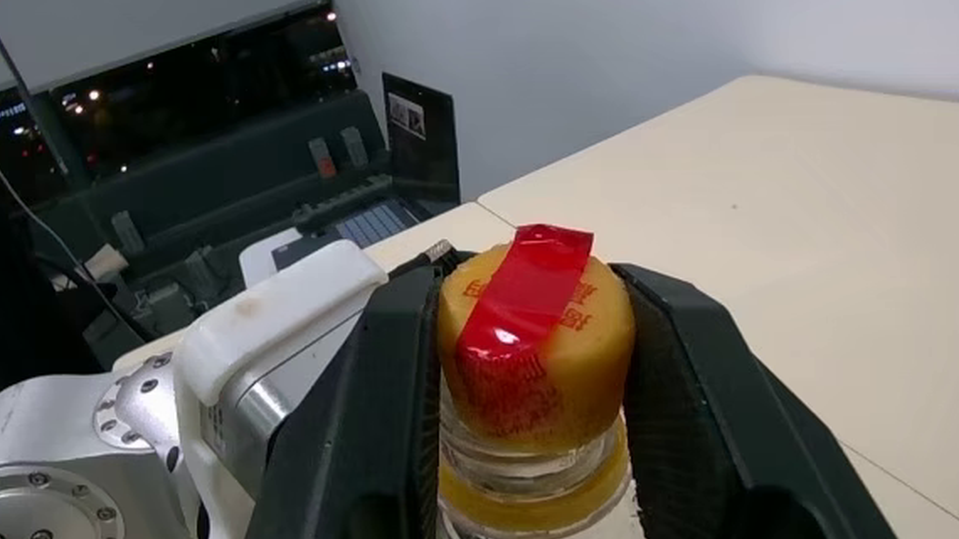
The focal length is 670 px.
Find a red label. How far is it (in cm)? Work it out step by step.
Position in the image: (512, 396)
Edges: (505, 435), (539, 226)
Apparent size = √((539 - 505)² + (435 - 226)²) = 212 px
Real size ≈ 2.9 cm
Depth = focal length × real size / apparent size = 670 × 2.9 / 212 = 9.2 cm
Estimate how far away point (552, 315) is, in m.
0.081
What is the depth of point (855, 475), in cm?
6.1
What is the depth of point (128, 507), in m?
0.214
